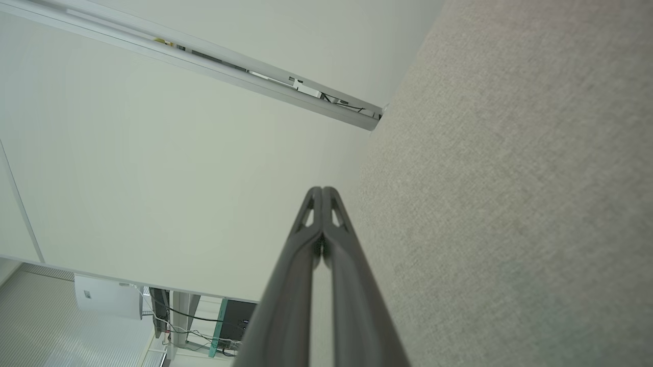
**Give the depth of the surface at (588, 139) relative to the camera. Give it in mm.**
112 mm

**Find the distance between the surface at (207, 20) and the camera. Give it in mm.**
548 mm

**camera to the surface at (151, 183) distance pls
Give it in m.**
0.752 m

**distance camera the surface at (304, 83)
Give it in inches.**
25.1 in

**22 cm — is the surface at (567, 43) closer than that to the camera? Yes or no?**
yes

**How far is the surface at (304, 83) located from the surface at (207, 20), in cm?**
25.2 cm

